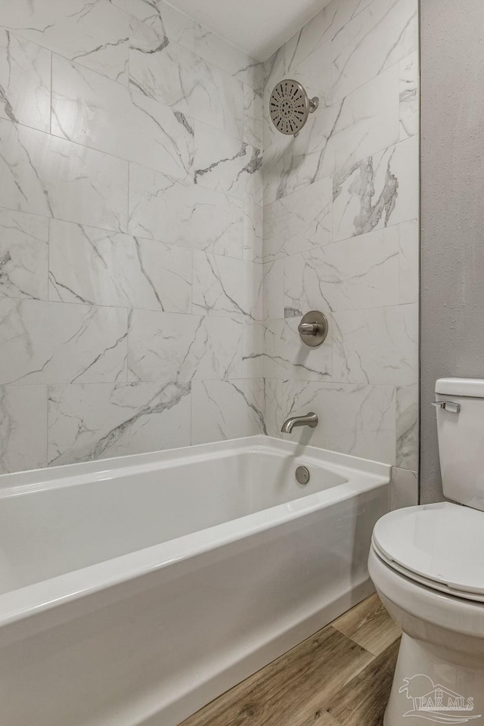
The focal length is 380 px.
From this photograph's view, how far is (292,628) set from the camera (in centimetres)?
121

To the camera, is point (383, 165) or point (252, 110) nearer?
point (383, 165)

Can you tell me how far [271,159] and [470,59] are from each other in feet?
3.25

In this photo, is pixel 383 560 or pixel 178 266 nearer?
pixel 383 560

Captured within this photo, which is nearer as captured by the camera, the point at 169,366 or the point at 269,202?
the point at 169,366

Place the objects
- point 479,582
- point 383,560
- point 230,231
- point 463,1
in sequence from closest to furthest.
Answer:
point 479,582
point 383,560
point 463,1
point 230,231

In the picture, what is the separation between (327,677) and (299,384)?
1.15 meters

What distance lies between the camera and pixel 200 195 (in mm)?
1869

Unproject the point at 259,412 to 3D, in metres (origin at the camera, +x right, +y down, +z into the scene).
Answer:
(0.10, 0.28, 2.14)

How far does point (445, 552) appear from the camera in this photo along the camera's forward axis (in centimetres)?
91

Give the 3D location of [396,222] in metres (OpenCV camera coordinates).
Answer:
(0.61, -0.55, 1.52)

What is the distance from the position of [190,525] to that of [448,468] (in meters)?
1.09

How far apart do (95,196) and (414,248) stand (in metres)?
1.27

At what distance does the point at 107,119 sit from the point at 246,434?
5.19 ft

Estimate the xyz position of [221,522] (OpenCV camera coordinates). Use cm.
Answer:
(-10, 76, 183)

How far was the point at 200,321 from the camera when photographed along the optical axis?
1.87 metres

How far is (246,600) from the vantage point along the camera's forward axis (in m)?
1.09

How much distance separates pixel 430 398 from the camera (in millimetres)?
1426

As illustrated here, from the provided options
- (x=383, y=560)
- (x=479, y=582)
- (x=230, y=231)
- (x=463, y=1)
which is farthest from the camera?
(x=230, y=231)

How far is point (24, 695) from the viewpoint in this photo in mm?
746

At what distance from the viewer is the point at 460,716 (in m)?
0.85

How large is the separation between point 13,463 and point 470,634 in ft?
4.73

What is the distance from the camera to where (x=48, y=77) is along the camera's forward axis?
1.44 m
